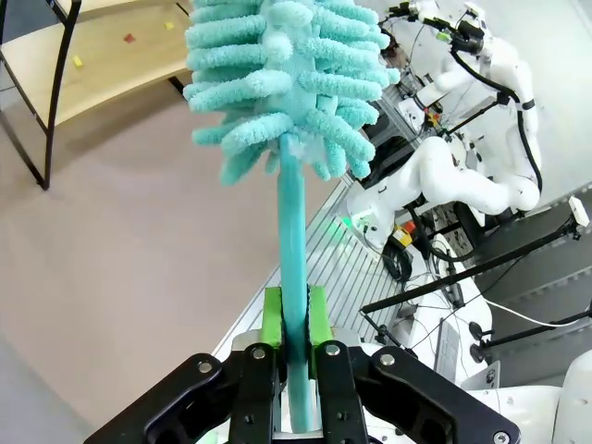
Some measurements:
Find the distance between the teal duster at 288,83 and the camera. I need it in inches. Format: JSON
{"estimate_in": 4.2}
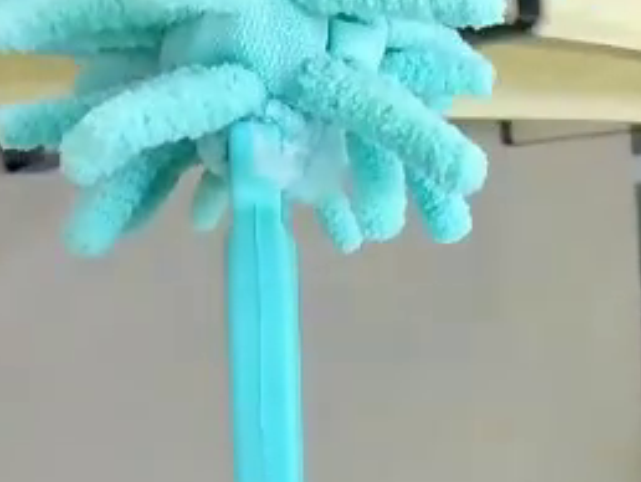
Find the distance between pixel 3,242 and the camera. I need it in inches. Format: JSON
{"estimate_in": 19.3}
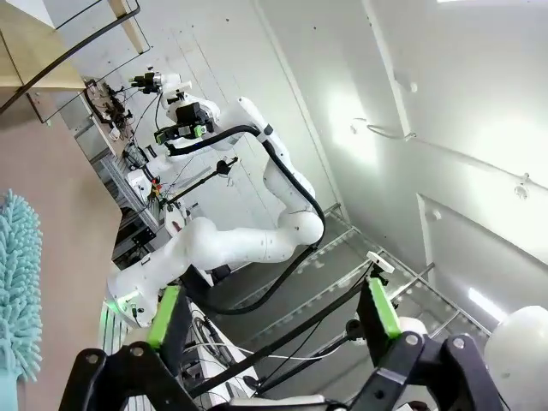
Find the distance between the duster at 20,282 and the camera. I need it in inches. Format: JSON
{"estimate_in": 12.0}
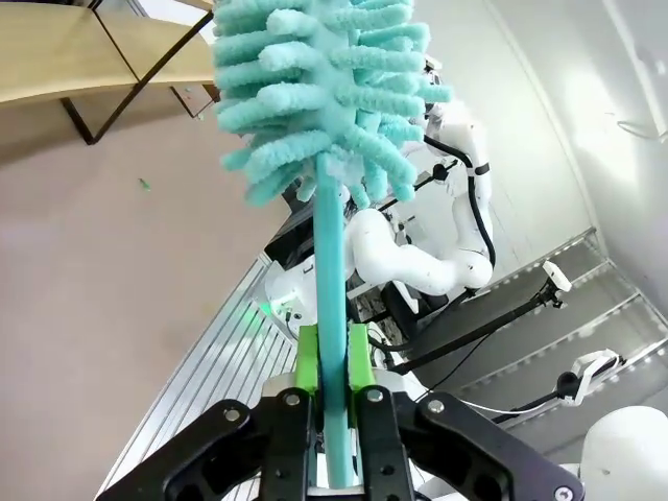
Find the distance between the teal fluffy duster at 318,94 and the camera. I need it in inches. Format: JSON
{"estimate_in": 4.0}
